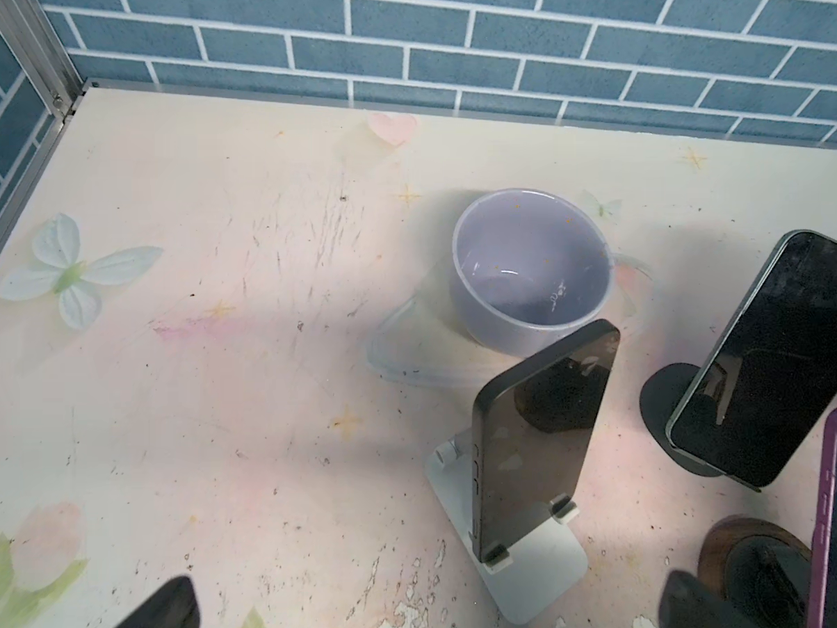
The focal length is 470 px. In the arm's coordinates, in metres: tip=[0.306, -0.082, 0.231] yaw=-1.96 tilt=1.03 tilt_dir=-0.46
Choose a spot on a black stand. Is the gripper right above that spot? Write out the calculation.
Black stand: pixel (660, 394)
Spot straight below the gripper: (376, 625)
Offset right in the image ~ 0.220 m
Offset up in the image ~ 0.145 m
Image right, in the arm's axes = (cos(yaw), sin(yaw)) = (cos(-1.96), sin(-1.96)) = (-0.379, -0.925)
Image up, in the arm's axes = (-sin(yaw), cos(yaw)) = (0.925, -0.379)
Move = offset right * image right + offset up * image up = 0.220 * (-0.379, -0.925) + 0.145 * (0.925, -0.379) = (0.051, -0.258) m
Goal = tip + move = (0.306, -0.082) + (0.051, -0.258) = (0.357, -0.340) m
Length of the move = sqrt(0.051**2 + (-0.258)**2) = 0.263 m
Lined up (within 0.02 m)? 0.263 >= 0.02, so no
